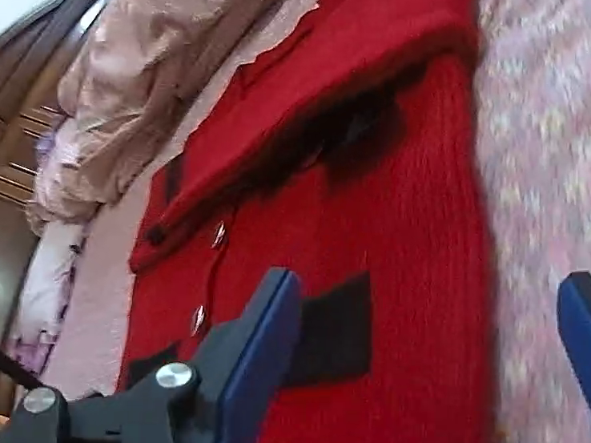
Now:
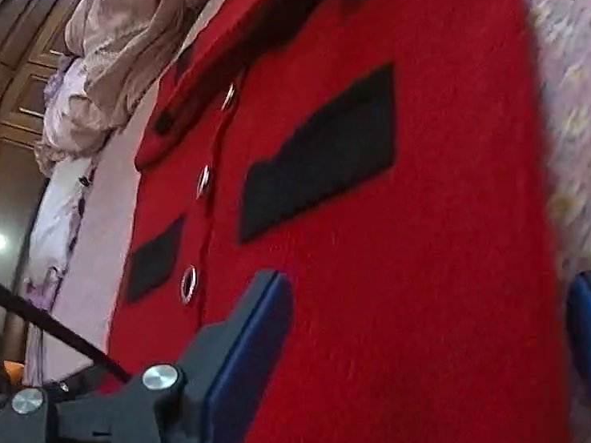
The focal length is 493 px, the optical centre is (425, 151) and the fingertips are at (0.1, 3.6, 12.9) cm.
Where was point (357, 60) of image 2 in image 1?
[337, 254]
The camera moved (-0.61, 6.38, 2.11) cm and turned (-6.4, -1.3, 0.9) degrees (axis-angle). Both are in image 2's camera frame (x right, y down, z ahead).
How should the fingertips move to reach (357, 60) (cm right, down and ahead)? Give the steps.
In image 1: (337, 254)
Lens distortion: small
With the camera's turn undone = (337, 254) rotated by (6.4, 1.3, -0.9) degrees = (351, 199)
Parallax in y = 199 − 60 = 139 px
Pixels from centre = 199 − 151 = 48 px
Depth = (focal length × move down − pixels from centre × move ahead) / parallax = (493 × 6.38 − 48 × 2.11) / 139 = (3145.34 − 101.28) / 139 = 3044.06 / 139 = 21.9 cm
Right of the camera = (x − centre x) × depth / focal length = (357 − 425) × 21.9 / 493 = -3.0 cm
Down from the camera = (y − centre y) × depth / focal length = (60 − 151) × 21.9 / 493 = -4.0 cm
From the fingertips = (right, down, depth) − fingertips = (-3.0, -4.0, 21.9) − (0.1, 3.6, 12.9) = (-3.1, -7.6, 9.0) cm
Is that point where the fingertips would close? no
